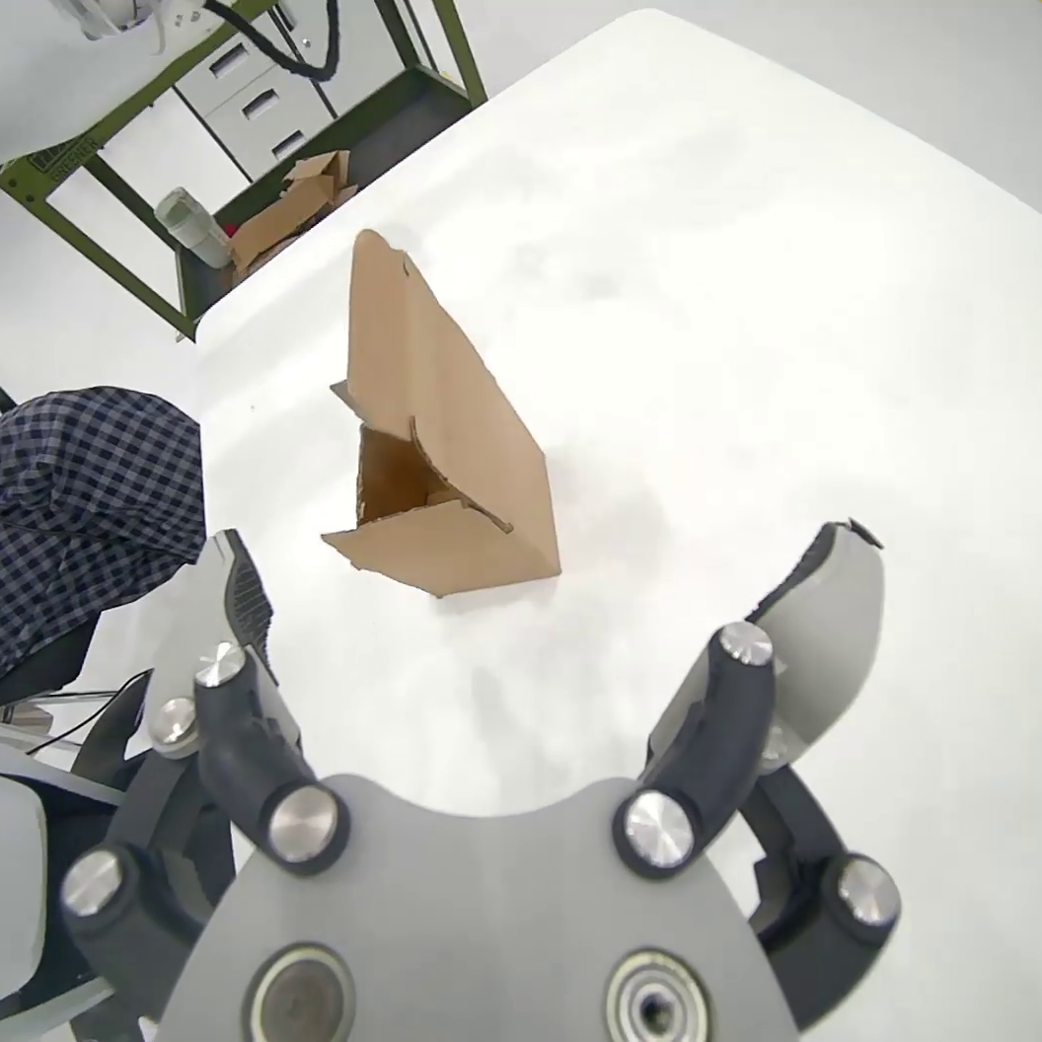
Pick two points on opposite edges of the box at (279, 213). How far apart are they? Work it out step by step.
Physical size ≈ 27.3 cm
Edges: (231, 251), (349, 160)
Size in the image = √((349 - 231)² + (251 - 160)²) = 149 px
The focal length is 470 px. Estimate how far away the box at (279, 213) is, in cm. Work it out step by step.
Distance from the camera = focal length × physical size / size in the image = 470 × 27.3 / 149 = 86.1 cm
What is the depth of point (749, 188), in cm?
31.5
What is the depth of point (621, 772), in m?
0.217
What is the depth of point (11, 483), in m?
0.551
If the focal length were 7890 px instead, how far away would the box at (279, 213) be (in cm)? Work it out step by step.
Distance from the camera = focal length × physical size / size in the image = 7890 × 27.3 / 149 = 1445.6 cm
